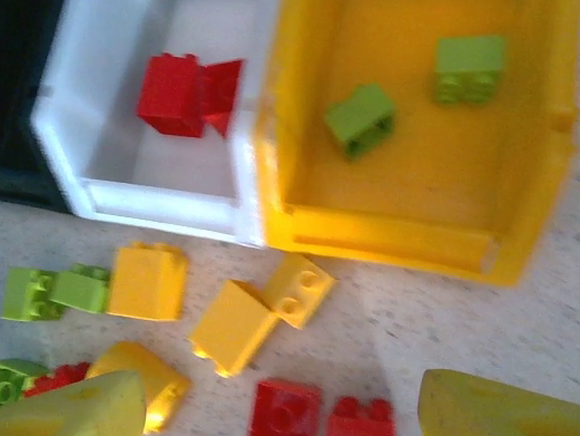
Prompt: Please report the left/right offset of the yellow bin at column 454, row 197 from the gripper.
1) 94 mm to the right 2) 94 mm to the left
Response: 1)

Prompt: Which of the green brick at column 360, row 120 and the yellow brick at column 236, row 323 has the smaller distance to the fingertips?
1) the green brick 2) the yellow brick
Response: 2)

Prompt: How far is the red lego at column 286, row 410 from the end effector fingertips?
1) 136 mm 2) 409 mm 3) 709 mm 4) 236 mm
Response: 1)

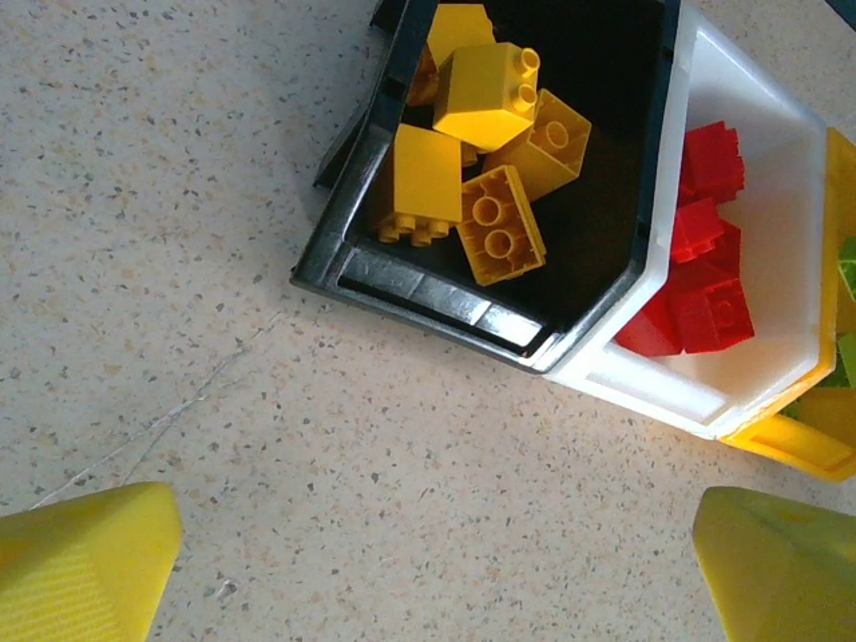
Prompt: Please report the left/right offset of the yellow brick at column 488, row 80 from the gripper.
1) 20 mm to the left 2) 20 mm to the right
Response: 2)

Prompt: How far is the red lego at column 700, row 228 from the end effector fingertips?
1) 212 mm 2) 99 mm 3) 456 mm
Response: 1)

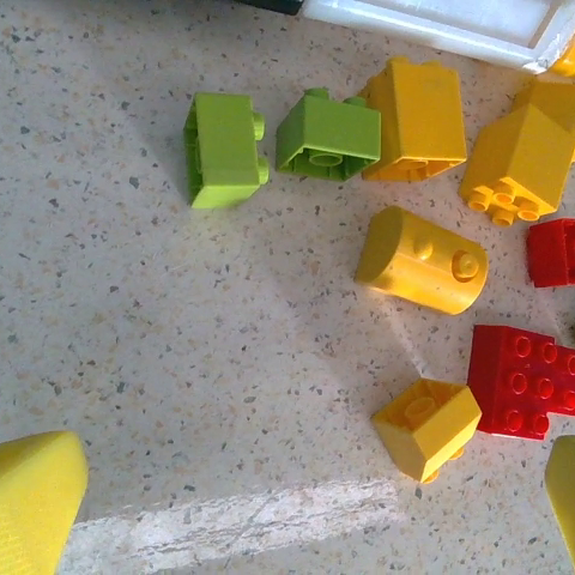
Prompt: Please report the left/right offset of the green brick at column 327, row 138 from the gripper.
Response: 4 mm to the right

